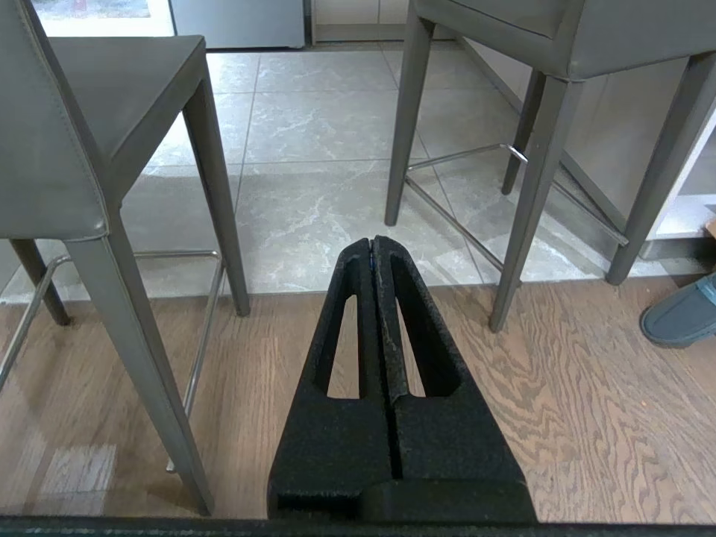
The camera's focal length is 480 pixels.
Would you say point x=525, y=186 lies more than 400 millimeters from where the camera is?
yes
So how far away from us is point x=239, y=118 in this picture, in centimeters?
174.4
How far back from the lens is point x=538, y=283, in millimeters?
1121
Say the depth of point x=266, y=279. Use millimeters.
1105
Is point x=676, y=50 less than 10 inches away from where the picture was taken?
no
